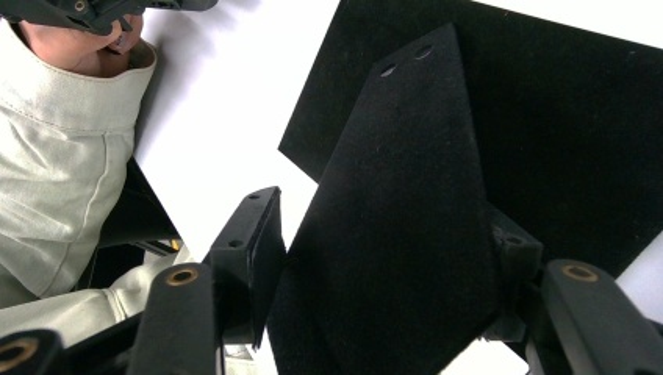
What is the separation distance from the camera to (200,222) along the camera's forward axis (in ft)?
0.84

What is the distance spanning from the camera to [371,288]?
7.4cm

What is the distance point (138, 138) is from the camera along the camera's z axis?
1.093ft

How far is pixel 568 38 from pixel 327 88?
0.10 metres

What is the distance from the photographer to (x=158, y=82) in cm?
30.6

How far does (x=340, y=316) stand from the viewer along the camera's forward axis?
3.00 inches

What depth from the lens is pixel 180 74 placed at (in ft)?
0.92

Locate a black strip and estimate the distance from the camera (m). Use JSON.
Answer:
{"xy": [407, 217], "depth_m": 0.076}

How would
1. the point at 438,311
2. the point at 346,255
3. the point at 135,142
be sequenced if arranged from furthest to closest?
the point at 135,142, the point at 346,255, the point at 438,311

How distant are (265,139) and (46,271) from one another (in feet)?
1.09

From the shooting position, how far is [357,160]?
100 mm

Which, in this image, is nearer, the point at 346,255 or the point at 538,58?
the point at 346,255

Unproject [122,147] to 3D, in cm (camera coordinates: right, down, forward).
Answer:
(-19.5, -3.7, 31.7)

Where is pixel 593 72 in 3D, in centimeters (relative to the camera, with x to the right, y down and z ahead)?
(8.3, -3.6, 10.6)

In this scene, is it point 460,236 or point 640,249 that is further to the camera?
point 640,249

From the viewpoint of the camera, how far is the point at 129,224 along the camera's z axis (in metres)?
0.44

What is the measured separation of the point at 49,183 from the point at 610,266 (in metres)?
0.40
